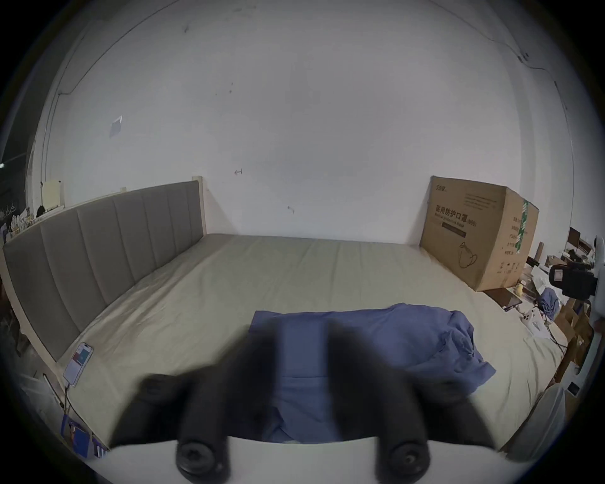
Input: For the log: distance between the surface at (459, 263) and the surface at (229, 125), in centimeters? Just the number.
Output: 153.3
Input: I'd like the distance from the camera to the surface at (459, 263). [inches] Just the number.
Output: 27.7
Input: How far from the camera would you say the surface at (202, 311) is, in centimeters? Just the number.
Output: 44.6
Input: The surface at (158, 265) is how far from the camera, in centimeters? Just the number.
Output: 64.6
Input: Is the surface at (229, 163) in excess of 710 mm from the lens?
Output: Yes
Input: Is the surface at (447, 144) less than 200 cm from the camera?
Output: Yes
